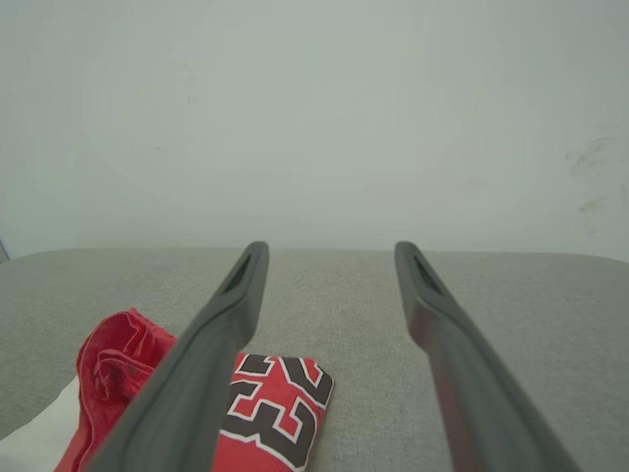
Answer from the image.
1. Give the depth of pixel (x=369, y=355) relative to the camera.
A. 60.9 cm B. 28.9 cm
B. 28.9 cm
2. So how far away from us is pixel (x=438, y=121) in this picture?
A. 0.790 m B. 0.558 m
B. 0.558 m
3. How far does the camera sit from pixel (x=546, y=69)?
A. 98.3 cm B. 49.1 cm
B. 49.1 cm
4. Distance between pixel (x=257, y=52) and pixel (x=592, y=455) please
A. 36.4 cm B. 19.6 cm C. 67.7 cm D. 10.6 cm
C. 67.7 cm
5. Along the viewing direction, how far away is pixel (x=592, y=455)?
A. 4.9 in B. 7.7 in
B. 7.7 in
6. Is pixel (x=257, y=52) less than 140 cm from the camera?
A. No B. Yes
B. Yes
